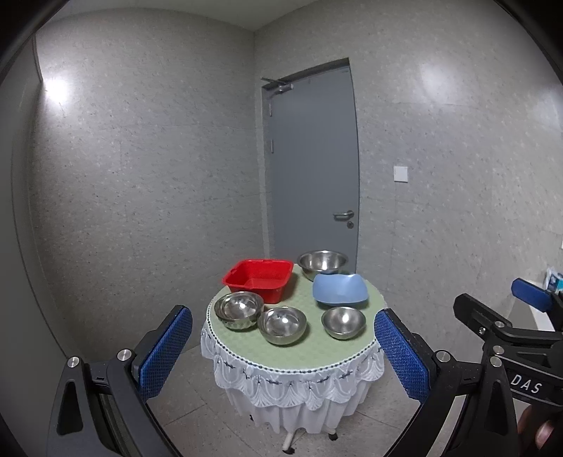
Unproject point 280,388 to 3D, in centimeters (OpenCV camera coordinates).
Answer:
(0.6, 41.9, 50.4)

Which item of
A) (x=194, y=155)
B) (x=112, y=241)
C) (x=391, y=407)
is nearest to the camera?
(x=391, y=407)

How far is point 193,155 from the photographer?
141.4cm

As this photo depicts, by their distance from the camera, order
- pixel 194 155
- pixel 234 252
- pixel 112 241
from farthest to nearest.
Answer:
1. pixel 234 252
2. pixel 194 155
3. pixel 112 241

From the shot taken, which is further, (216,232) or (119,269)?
(216,232)

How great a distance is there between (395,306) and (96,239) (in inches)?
76.29

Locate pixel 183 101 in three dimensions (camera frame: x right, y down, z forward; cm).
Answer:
(-67.8, -97.2, 123.0)

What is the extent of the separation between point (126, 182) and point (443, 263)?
195.2 centimetres

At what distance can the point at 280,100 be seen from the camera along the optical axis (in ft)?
4.825

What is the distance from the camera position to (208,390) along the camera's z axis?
1.104m

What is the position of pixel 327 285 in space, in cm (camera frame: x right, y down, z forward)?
(17.9, 17.2, 76.7)

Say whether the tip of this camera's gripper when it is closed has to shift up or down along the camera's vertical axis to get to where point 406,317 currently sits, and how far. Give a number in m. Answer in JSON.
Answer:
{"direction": "down", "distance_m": 0.481}

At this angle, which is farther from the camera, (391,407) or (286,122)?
(286,122)

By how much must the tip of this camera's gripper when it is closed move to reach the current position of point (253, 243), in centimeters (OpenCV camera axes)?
(-24.0, 1.9, 193.2)

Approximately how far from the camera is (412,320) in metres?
1.145

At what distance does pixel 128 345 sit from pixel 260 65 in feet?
8.275

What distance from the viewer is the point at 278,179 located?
5.578 feet

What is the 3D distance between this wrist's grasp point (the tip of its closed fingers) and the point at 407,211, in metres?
1.204

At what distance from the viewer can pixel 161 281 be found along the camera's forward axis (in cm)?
139.6

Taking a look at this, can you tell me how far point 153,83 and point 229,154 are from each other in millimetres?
862

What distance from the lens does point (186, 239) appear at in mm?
1513

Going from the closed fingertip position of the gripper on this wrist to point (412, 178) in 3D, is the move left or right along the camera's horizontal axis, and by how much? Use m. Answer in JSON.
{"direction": "right", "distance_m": 0.741}

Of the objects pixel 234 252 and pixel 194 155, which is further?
pixel 234 252

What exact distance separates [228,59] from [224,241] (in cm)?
162.4

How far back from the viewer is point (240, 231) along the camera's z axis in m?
1.913

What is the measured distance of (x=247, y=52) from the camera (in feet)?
4.871

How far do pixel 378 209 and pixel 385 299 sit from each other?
58.4 cm
